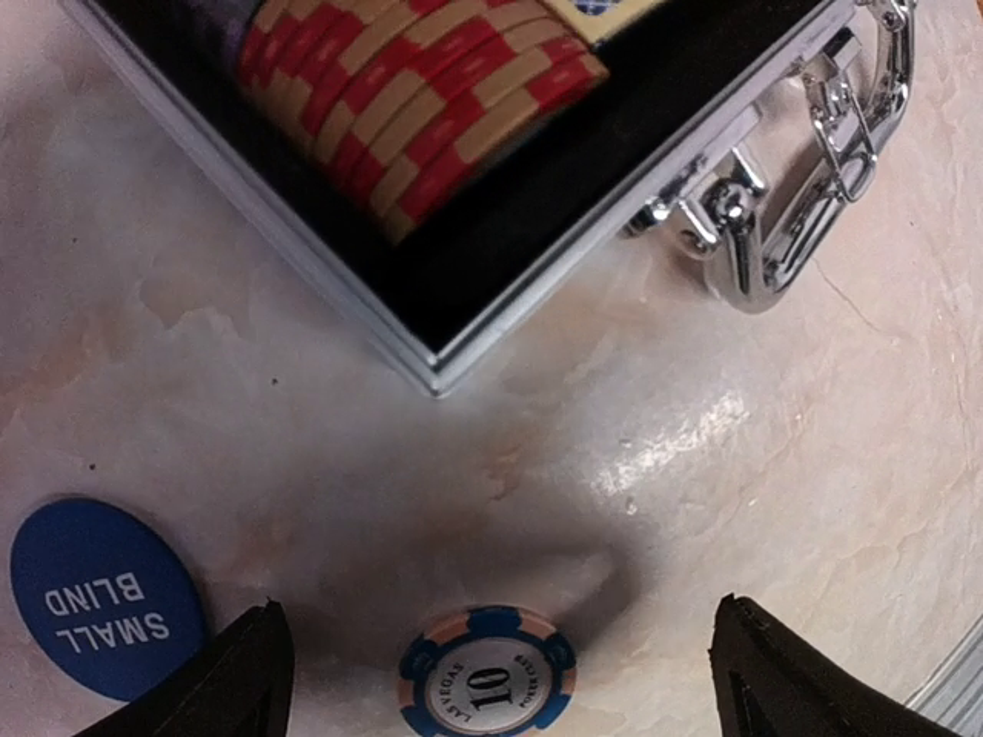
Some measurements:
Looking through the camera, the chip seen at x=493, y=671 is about 10.6 centimeters away.
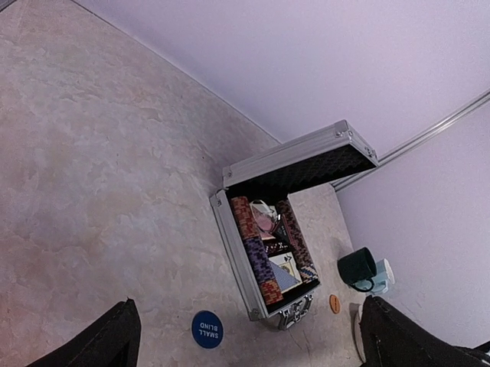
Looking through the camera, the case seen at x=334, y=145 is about 31.3 centimeters away.
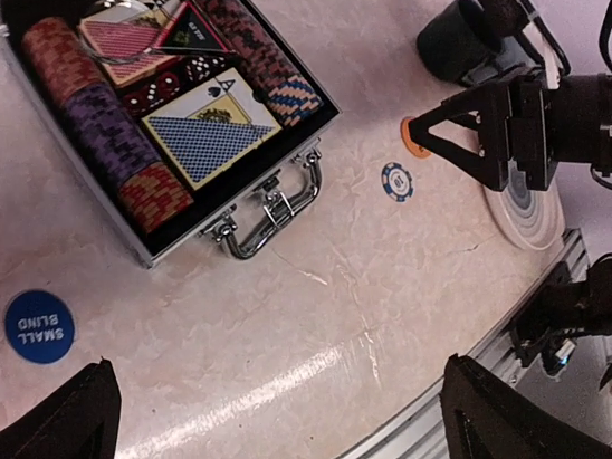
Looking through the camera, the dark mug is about 41.4 centimeters away.
